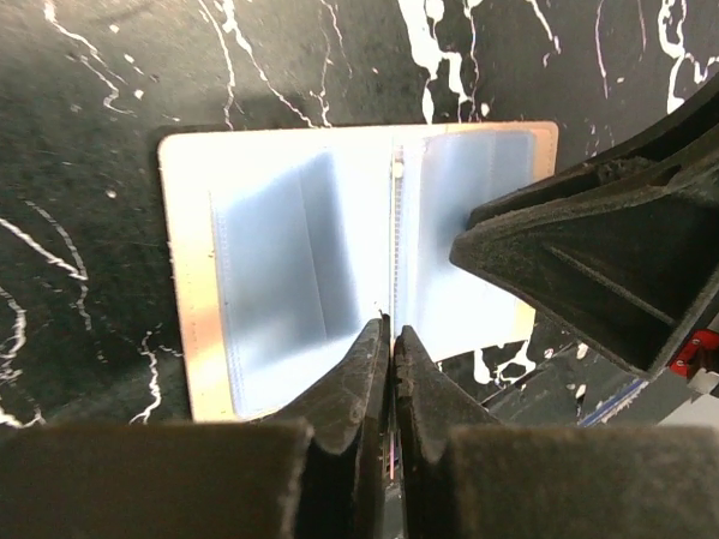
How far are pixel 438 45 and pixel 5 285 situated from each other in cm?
15.5

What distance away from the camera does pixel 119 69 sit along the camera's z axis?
0.14m

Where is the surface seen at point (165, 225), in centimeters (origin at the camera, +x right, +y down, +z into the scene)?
(-5.9, -1.4, 16.3)

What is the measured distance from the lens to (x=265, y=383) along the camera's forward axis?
0.645ft

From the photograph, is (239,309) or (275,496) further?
(239,309)

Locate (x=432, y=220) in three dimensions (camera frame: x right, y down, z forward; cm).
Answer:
(3.0, -2.0, 20.6)

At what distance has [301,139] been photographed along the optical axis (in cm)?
17.1

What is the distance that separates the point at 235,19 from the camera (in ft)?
0.50

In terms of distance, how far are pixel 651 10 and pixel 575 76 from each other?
52 mm

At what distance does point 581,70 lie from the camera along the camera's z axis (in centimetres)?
21.7

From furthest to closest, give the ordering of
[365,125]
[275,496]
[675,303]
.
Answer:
1. [365,125]
2. [675,303]
3. [275,496]

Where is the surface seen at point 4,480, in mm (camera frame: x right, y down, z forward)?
(-22, 13, 33)

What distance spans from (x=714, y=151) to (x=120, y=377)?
0.607ft

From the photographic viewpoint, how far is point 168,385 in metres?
0.18

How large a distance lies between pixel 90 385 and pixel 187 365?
2.9cm

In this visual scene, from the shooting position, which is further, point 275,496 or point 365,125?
point 365,125

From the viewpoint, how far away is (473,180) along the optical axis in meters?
0.21

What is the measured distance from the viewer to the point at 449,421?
0.08 metres

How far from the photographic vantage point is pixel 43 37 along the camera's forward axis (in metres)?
0.13

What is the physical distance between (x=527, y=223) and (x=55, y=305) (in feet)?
0.48

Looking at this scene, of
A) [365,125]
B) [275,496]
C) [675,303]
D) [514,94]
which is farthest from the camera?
[514,94]

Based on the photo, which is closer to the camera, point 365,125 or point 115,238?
point 115,238

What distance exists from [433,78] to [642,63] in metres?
0.12
